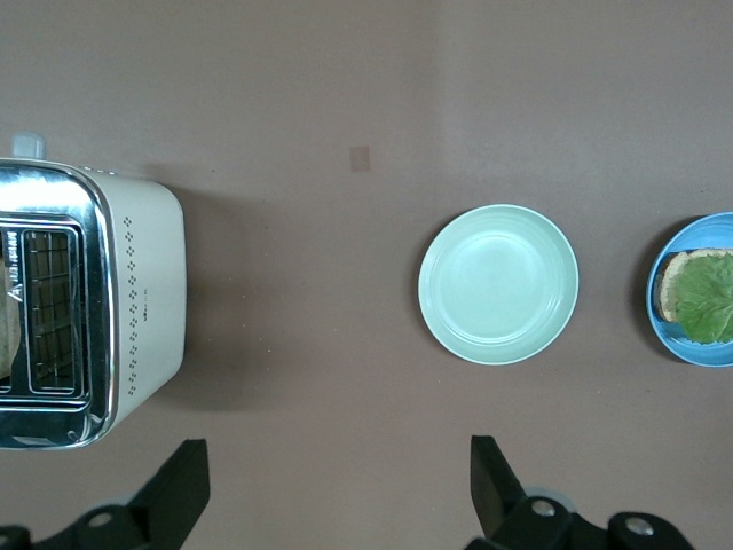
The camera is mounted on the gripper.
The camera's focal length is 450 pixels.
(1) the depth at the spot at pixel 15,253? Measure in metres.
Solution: From the lens, the spot at pixel 15,253 is about 0.359 metres away.
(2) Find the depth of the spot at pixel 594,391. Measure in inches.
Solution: Looking through the camera, the spot at pixel 594,391 is about 23.2 inches away.
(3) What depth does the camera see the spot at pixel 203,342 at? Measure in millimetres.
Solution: Seen from the camera, the spot at pixel 203,342 lies at a depth of 561 millimetres.
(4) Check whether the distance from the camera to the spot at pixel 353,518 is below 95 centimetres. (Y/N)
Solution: Y.
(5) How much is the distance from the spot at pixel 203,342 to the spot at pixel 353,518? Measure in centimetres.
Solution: The Euclidean distance from the spot at pixel 203,342 to the spot at pixel 353,518 measures 31.3 centimetres.
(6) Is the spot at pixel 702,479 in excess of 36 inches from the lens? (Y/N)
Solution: N.
